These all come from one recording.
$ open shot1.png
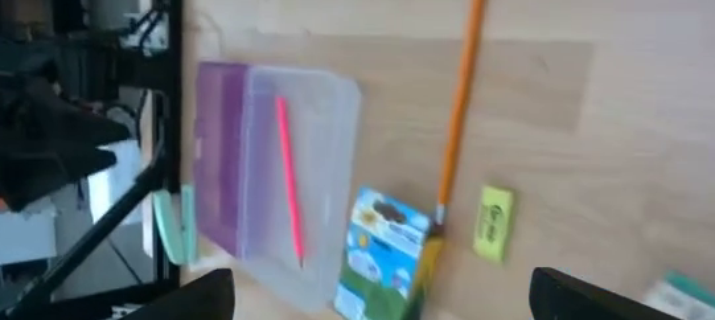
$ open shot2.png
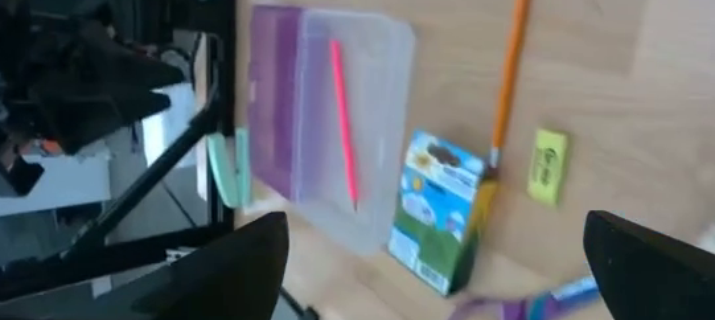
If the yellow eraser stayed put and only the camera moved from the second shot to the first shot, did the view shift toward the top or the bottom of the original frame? the top
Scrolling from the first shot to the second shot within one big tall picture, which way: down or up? down
